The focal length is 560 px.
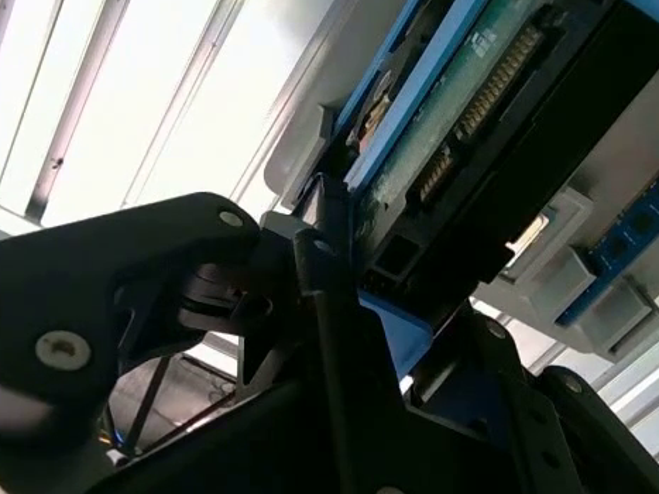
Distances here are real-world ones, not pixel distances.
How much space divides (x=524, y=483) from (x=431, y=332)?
4.1 centimetres

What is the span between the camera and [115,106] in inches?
10.04

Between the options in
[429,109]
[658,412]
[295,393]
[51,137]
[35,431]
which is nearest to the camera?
[35,431]

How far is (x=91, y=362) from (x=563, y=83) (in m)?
0.09

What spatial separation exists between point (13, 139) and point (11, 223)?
4.6 cm

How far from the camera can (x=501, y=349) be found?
0.12 metres

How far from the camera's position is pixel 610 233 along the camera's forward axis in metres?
0.26

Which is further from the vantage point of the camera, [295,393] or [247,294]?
[247,294]

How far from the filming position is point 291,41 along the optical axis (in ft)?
0.78

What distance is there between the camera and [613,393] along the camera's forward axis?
331mm

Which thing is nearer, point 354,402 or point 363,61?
point 354,402

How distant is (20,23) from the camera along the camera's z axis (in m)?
0.24

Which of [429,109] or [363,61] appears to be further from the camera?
[363,61]

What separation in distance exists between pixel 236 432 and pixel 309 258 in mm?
43

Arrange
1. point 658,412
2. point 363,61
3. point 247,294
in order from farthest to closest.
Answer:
point 658,412
point 363,61
point 247,294

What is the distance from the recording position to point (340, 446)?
0.07 metres

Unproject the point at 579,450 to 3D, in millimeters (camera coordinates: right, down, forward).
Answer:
(48, 39, 106)

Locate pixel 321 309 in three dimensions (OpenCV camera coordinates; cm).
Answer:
(-0.1, 1.0, 9.3)

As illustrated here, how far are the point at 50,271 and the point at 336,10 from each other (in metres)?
0.19

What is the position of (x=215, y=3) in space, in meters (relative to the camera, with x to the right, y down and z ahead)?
(-0.047, -0.099, 0.232)

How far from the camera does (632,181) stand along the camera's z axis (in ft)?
0.83

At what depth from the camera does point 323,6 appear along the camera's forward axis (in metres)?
0.23

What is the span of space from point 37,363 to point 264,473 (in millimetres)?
30
